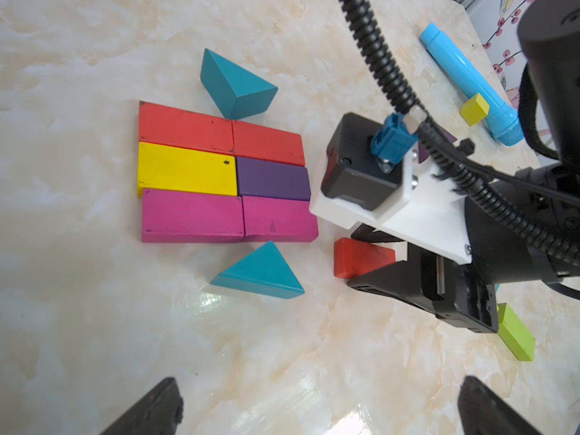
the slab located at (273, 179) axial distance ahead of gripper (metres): 0.153
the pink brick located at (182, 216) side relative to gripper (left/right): left
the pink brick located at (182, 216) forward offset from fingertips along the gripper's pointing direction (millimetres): 101
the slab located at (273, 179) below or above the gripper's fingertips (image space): above
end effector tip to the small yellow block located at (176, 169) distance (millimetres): 158
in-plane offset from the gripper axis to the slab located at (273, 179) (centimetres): left by 3.8, then up by 2.2
